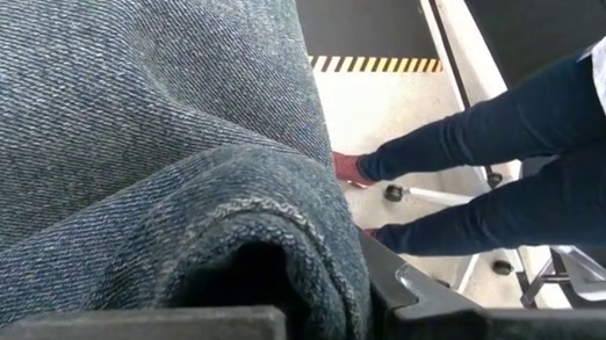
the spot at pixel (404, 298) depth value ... 6.2 cm
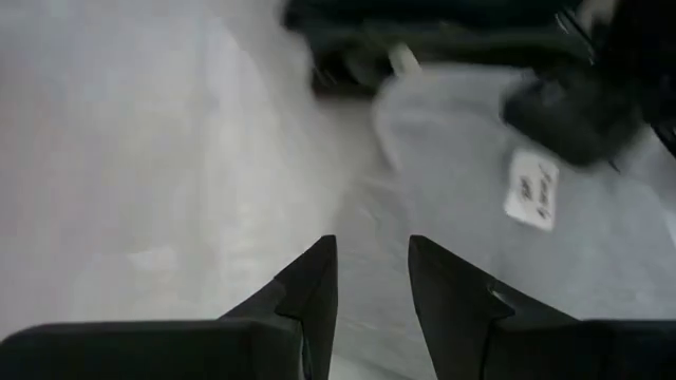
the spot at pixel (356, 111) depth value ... 30.3 cm
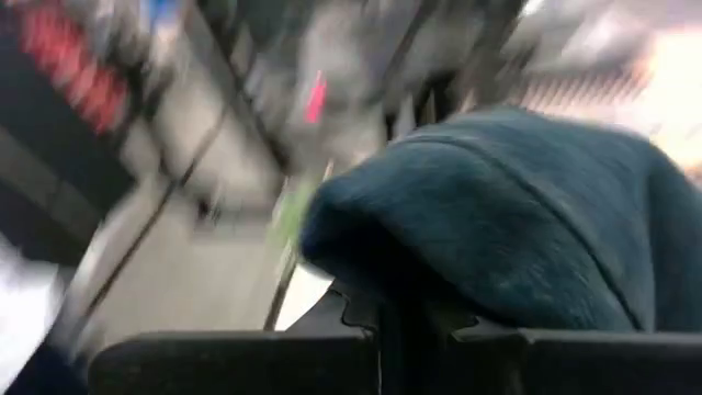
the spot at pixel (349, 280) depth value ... 7.9 cm
